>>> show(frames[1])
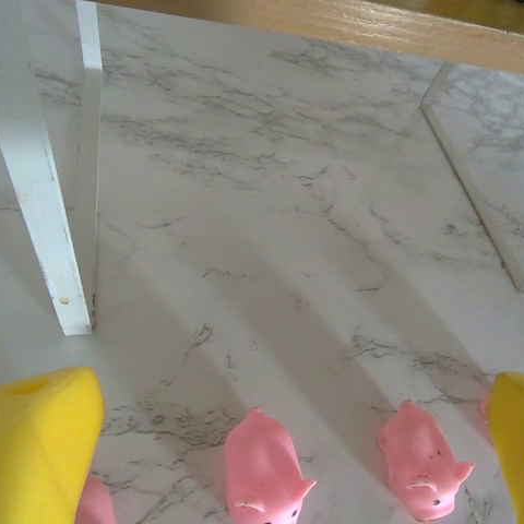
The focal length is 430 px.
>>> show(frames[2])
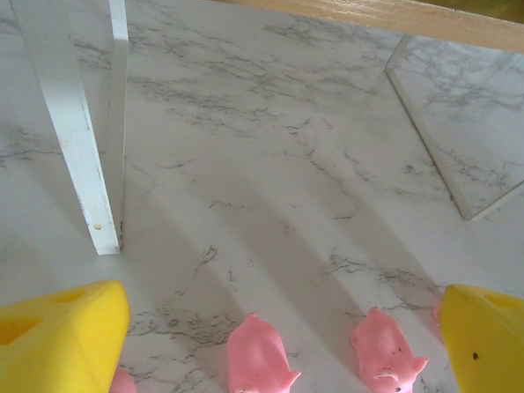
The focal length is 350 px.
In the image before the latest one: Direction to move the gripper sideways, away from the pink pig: left.
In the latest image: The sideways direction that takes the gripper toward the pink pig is right.
